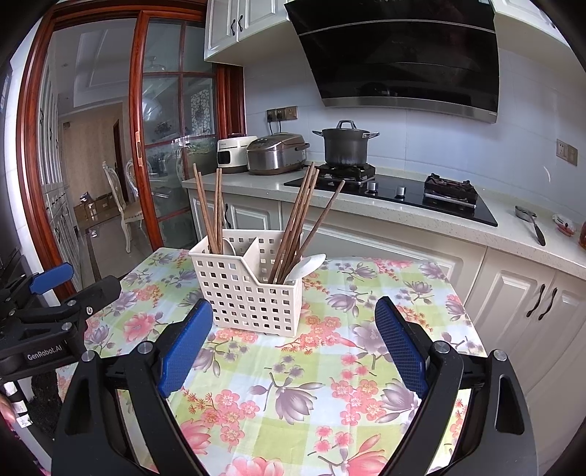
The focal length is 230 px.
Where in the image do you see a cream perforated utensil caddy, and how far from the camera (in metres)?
[249, 293], 0.302 metres

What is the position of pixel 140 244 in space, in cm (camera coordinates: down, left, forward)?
(3.0, 195.2, 238.7)

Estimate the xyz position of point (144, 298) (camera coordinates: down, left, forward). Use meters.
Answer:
(0.127, 0.337, 0.414)

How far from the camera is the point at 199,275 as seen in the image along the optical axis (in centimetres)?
30.4

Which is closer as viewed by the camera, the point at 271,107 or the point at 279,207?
the point at 279,207

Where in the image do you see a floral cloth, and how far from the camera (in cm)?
(293, 388), 25.3 cm

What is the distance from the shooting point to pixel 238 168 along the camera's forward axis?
127.2 centimetres

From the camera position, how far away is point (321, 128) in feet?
4.02

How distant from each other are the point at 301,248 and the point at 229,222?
90.1cm

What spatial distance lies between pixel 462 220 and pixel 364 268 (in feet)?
1.12

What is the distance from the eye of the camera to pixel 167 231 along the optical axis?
55.99 inches

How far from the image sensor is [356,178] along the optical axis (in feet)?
2.82

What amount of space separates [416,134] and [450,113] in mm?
232

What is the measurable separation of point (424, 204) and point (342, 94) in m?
0.74

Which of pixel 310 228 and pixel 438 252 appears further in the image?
pixel 310 228

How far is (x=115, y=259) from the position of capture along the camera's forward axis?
2.05m

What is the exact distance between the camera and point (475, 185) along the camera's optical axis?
0.83 m

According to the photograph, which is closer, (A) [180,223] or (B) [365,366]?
(B) [365,366]

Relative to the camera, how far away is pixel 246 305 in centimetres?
31.5
